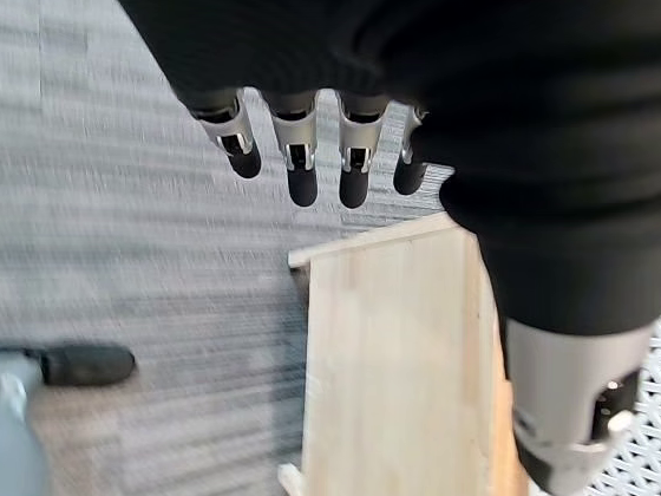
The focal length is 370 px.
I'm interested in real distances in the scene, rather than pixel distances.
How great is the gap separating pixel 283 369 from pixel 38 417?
0.319 metres

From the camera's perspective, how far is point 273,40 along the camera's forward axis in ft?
0.223

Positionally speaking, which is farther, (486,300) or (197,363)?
(197,363)

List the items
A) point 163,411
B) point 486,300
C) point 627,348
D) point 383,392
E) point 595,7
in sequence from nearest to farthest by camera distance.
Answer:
point 595,7
point 627,348
point 486,300
point 383,392
point 163,411

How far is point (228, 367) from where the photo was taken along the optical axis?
561 mm

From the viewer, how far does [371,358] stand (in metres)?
0.439

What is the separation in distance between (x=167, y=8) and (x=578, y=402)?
0.103 meters

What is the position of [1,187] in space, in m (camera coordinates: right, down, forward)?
(-0.427, -0.077, 0.506)

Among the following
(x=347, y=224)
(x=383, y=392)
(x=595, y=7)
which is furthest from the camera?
(x=347, y=224)

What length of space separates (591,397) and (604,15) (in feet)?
0.210

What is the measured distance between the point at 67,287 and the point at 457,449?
1.706ft

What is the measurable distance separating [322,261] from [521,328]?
1.708ft

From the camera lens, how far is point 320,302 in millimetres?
587

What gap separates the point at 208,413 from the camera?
21.39 inches

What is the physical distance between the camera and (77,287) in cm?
51.3

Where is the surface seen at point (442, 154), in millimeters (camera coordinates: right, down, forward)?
(18, -15, 62)

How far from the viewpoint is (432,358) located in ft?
1.156

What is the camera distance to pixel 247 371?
0.569m

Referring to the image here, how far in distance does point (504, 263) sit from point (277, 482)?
0.639 metres

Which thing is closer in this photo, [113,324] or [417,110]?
[417,110]

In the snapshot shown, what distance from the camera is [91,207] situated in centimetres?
54.1

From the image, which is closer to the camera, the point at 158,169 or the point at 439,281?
the point at 439,281

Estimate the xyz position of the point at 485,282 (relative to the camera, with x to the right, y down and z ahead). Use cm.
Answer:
(13.4, 3.0, 31.3)
